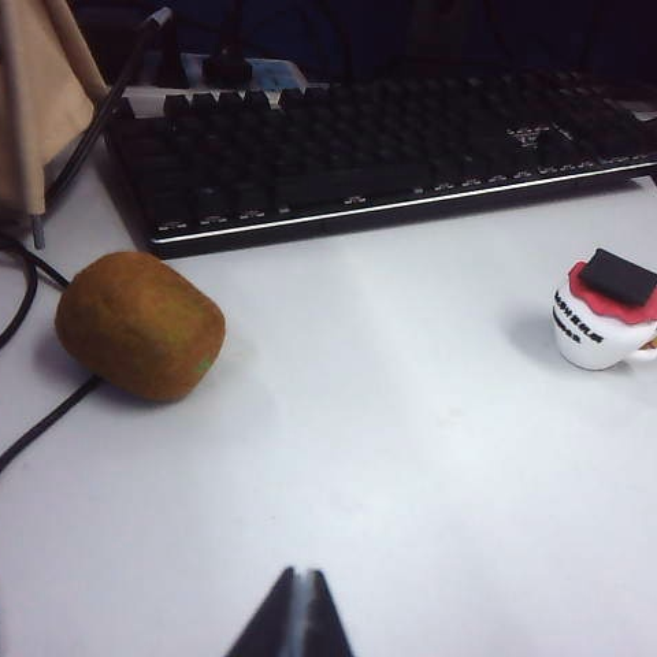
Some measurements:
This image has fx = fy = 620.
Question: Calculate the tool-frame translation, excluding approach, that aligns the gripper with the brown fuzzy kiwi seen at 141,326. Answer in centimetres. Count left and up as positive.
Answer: (8.2, -4.1)

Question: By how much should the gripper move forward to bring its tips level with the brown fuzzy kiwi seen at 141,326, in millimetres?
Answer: 155

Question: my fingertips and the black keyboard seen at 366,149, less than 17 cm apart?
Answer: No

